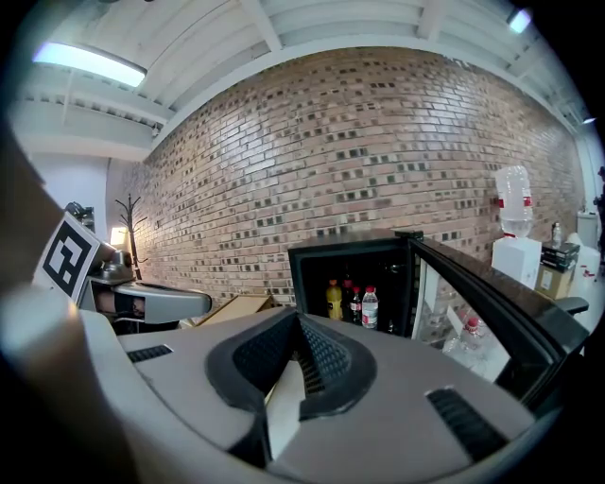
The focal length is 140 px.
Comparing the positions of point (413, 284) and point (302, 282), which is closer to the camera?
point (413, 284)

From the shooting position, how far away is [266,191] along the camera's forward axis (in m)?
0.88

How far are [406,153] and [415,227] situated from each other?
0.42 metres

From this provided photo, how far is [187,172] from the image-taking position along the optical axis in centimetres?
106.0

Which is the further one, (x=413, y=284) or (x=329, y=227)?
(x=329, y=227)

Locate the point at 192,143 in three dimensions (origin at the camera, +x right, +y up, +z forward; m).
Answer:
(-1.013, 0.880, 1.012)

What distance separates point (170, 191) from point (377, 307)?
194.9 centimetres

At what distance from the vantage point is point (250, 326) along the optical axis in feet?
0.23

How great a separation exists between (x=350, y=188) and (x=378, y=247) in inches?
19.07

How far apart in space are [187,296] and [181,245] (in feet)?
4.87

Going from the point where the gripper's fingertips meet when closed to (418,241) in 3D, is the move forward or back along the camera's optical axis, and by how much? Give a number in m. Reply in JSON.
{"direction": "forward", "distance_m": 0.162}

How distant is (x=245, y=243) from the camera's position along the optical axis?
96.9 centimetres

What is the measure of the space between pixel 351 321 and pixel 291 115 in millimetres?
1217

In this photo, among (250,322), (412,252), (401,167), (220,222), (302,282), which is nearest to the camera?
(250,322)

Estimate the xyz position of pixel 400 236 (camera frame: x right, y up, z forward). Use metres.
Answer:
(0.280, -0.002, 0.349)

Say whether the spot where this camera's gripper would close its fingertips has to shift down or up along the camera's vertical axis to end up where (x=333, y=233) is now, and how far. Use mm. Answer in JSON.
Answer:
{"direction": "up", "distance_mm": 66}

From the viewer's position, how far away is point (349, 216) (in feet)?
2.52

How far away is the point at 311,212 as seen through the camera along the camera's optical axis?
821 mm

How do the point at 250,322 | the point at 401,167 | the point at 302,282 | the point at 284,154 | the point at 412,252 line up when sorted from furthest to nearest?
the point at 284,154 → the point at 401,167 → the point at 302,282 → the point at 412,252 → the point at 250,322

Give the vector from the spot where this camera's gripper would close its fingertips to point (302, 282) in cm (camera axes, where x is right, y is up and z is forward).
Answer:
(1.4, -9.3, 33.4)

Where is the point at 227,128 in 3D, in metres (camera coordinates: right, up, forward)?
(-0.572, 0.856, 0.896)

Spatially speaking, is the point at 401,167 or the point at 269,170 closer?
the point at 401,167

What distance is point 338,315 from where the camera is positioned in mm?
546

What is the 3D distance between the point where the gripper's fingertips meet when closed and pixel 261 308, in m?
0.83

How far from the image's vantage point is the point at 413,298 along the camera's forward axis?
0.31 meters

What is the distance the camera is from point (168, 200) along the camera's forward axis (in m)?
1.19

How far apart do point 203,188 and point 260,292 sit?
95.4cm
